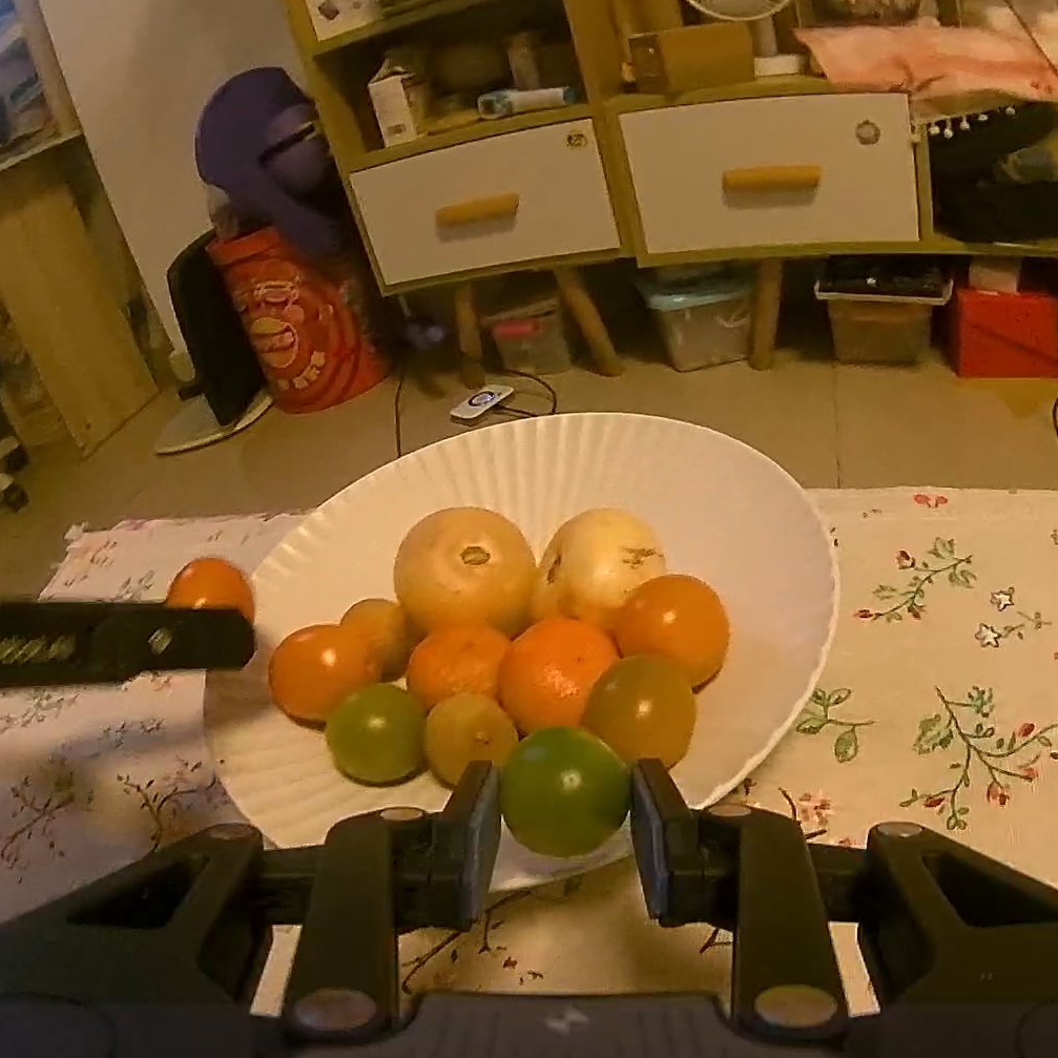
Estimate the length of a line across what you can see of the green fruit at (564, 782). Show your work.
Physical size ≈ 2.5 cm
Endpoints: (564, 727), (564, 858)
Size in pixels = 858 - 727 = 131 px
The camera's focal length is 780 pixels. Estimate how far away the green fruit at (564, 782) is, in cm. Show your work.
Depth = focal length × physical size / size in pixels = 780 × 2.5 / 131 = 14.9 cm
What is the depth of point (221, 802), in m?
0.245
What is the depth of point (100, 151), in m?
1.274
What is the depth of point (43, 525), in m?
1.321
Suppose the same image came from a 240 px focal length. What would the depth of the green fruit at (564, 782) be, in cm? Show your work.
Depth = focal length × physical size / size in pixels = 240 × 2.5 / 131 = 4.6 cm
